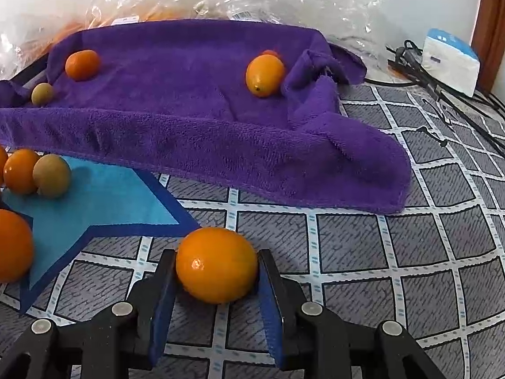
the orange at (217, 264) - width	1.3 inches
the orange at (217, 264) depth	3.9 inches
